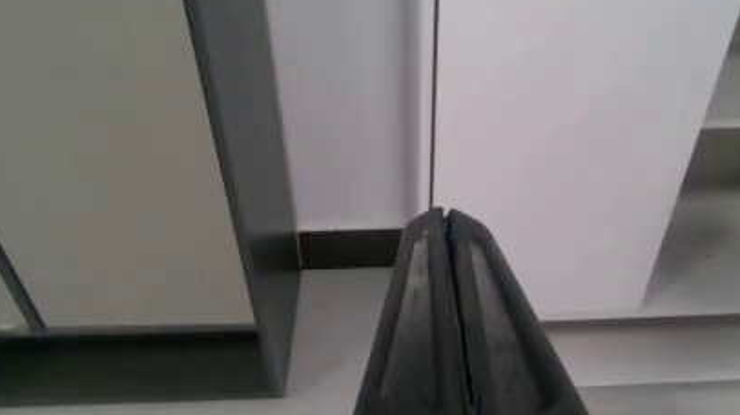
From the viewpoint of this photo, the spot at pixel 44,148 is 60 cm away.
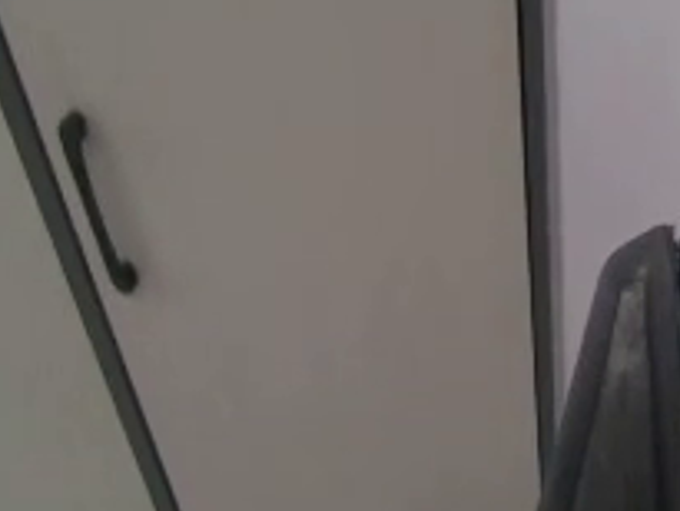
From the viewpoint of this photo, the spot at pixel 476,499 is 77 cm away.
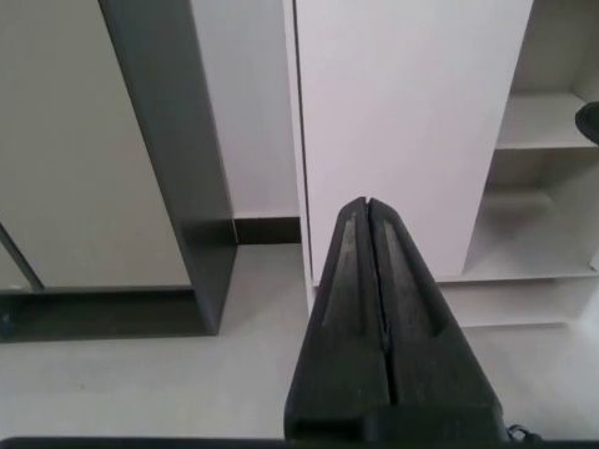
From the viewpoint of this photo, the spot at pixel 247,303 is 91 cm away.
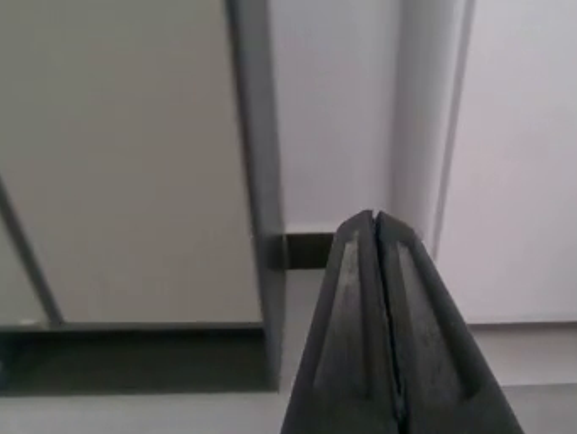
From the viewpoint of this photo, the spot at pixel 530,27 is 51 cm away.
